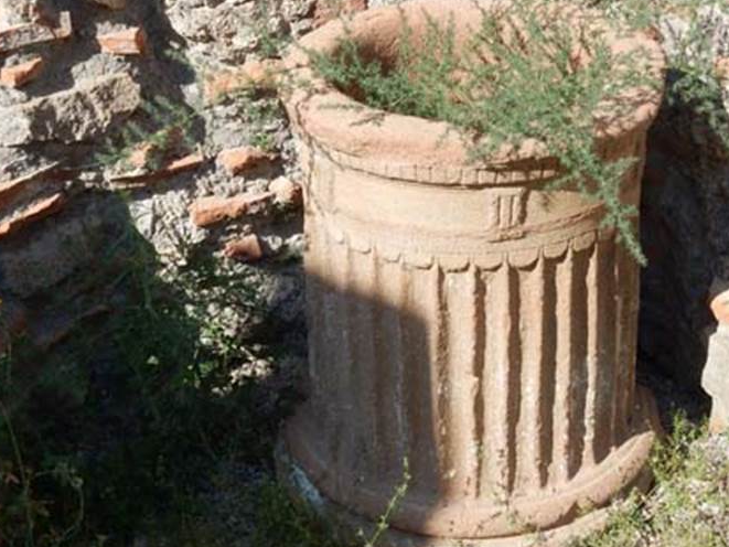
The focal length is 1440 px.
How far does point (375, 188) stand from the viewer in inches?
130

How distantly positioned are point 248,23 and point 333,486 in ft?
4.16

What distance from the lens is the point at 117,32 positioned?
388cm

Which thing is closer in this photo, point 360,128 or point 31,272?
point 360,128

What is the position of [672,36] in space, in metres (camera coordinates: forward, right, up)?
(3.84, 0.83, 0.64)

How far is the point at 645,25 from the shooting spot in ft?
11.6

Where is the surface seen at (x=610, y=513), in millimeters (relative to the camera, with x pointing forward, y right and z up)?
(3685, 633, -618)

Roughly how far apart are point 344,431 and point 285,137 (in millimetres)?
900

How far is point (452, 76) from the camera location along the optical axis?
12.1ft

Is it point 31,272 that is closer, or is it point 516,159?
point 516,159

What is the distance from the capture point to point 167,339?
3.87m

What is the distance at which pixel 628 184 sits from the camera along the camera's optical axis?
11.1 ft

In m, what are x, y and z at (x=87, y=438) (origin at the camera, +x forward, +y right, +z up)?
(4.08, -0.78, -0.46)

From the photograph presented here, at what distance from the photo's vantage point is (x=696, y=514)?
3.75 meters

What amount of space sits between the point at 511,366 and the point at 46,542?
47.9 inches

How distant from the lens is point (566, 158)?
3111 mm

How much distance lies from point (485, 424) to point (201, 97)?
1224 mm

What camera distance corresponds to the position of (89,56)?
389cm

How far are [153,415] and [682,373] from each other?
5.21 feet

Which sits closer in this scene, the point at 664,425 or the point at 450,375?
the point at 450,375

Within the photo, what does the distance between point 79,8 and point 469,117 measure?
1.23 meters
